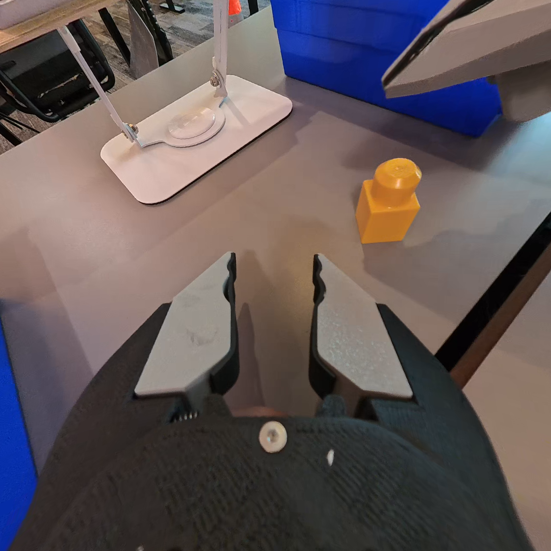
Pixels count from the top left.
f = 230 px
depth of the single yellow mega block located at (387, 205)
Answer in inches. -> 6.1
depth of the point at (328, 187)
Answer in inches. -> 8.8
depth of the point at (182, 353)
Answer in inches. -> 2.8
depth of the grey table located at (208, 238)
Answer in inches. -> 8.6
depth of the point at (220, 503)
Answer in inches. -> 1.6
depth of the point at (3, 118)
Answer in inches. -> 78.2
